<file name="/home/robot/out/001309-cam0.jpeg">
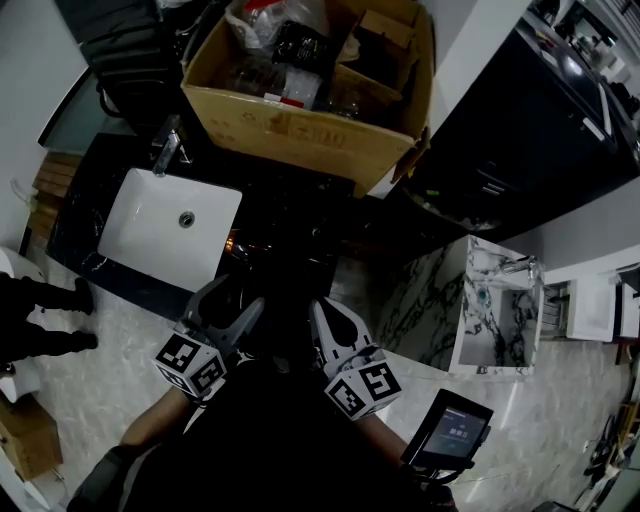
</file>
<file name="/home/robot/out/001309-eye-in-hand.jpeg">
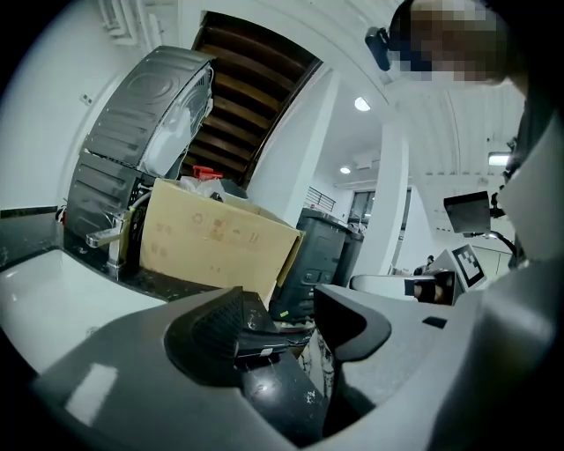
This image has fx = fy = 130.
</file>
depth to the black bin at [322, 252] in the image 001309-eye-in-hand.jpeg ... 100 cm
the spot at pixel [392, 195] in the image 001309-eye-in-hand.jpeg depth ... 97 cm
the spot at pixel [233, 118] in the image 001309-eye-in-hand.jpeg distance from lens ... 142 cm
